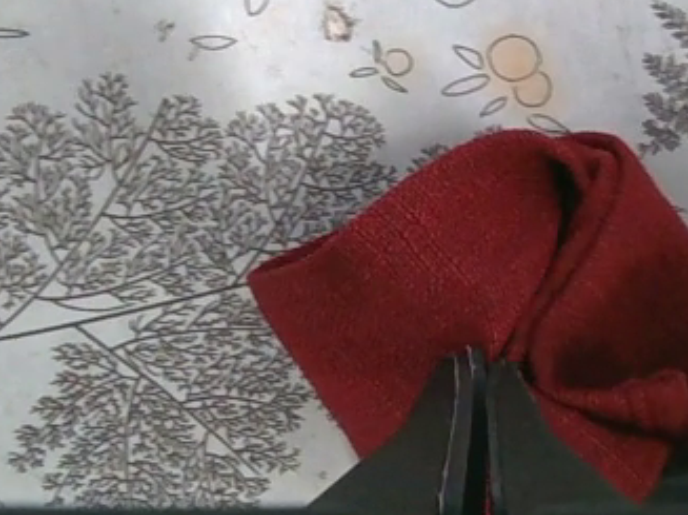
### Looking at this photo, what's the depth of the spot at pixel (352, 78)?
18.2 centimeters

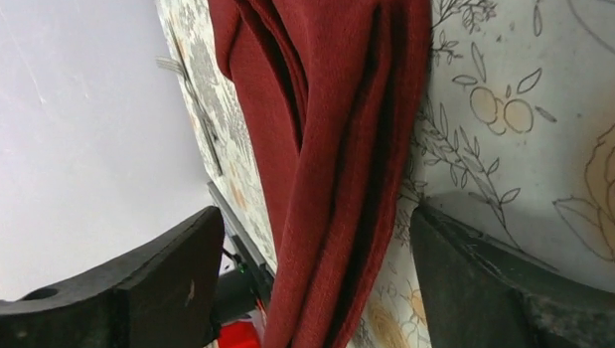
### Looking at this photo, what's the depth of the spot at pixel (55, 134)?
71.8 centimeters

